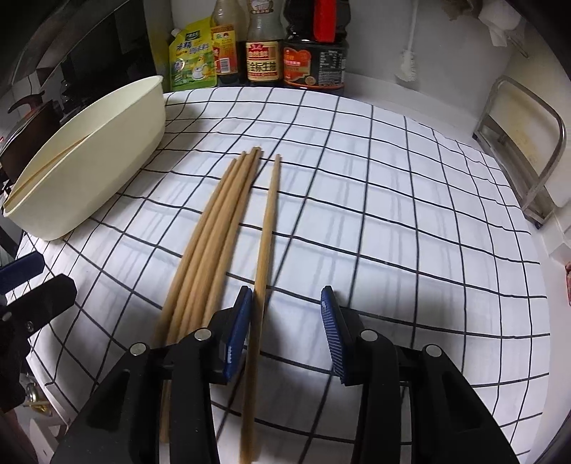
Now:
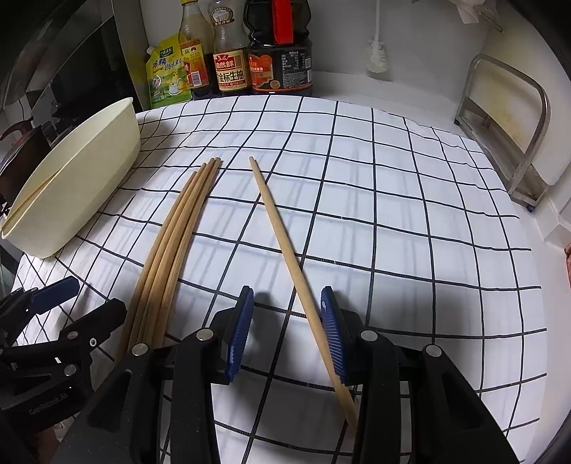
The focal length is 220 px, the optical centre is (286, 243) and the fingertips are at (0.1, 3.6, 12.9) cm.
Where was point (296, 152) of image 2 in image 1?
[338, 151]
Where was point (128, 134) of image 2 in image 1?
[157, 112]
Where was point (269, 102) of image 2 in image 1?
[305, 97]
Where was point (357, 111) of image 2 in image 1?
[391, 118]
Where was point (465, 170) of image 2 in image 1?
[486, 186]
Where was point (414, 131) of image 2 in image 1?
[442, 143]
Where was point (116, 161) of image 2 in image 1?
[144, 138]
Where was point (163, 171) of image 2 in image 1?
[195, 155]
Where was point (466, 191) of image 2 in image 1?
[487, 205]
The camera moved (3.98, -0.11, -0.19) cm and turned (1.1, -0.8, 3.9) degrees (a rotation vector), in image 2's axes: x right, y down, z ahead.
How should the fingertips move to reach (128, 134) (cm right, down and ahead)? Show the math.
Match in image 1: (157, 112)
Lens distortion: too large to triangulate
Depth by eye ≈ 19.4 cm
Right of the camera ≈ -19.6 cm
Down from the camera ≈ -13.5 cm
Offset = (right, down, depth) - fingertips = (-19.6, -13.5, 19.4) - (0.1, 3.6, 12.9) = (-19.7, -17.1, 6.5) cm
Would closing now pinch that exact spot? no
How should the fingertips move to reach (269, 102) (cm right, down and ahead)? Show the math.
Match in image 1: (305, 97)
Lens distortion: too large to triangulate
Depth by eye ≈ 25.4 cm
Right of the camera ≈ -2.4 cm
Down from the camera ≈ -19.2 cm
Offset = (right, down, depth) - fingertips = (-2.4, -19.2, 25.4) - (0.1, 3.6, 12.9) = (-2.5, -22.8, 12.5) cm
Would closing now pinch that exact spot? no
